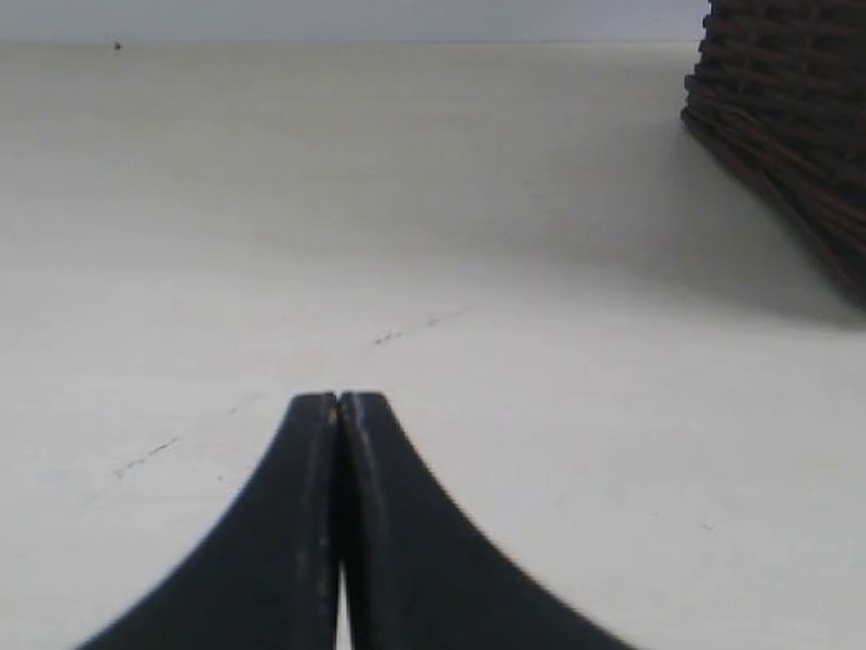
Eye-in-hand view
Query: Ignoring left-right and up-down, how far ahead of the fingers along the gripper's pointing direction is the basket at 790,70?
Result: 32.8 centimeters
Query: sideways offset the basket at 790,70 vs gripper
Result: Right 23.5 centimeters
